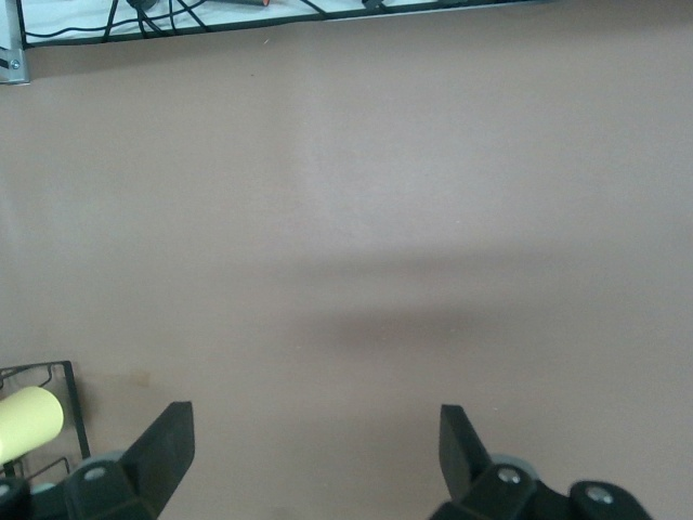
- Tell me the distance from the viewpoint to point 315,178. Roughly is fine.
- 539 mm
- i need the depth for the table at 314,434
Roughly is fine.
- 576 mm
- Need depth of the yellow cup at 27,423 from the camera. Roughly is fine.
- 498 mm
